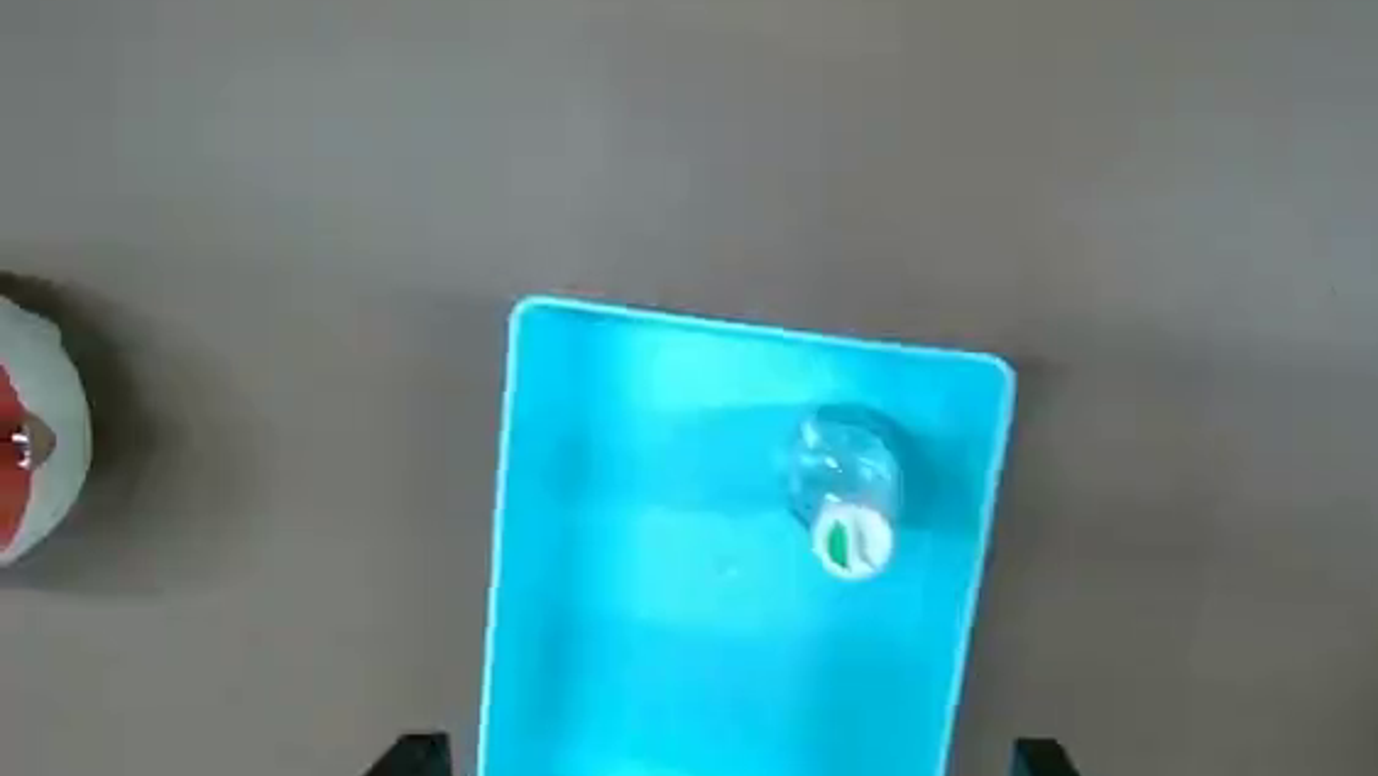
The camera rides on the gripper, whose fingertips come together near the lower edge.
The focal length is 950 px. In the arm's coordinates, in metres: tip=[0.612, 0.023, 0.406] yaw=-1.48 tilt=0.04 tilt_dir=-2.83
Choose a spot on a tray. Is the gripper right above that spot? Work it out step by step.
Tray: pixel (551, 652)
Going straight down, the gripper lands at: (779, 416)
Error right in the picture ≈ -0.139 m
Error up in the picture ≈ -0.143 m
Picture right, in the arm's axes = (cos(yaw), sin(yaw)) = (cos(-1.48), sin(-1.48)) = (0.091, -0.996)
Picture up, in the arm's axes = (-sin(yaw), cos(yaw)) = (0.996, 0.091)
Move = error right × picture right + error up × picture up = -0.139 × (0.091, -0.996) + (-0.143) × (0.996, 0.091) = (-0.155, 0.125) m
New position = tip + move = (0.612, 0.023) + (-0.155, 0.125) = (0.457, 0.148) m
Length of the move = √((-0.155)² + 0.125²) = 0.199 m
Lined up (within 0.02 m)? 0.199 ≥ 0.02, so no
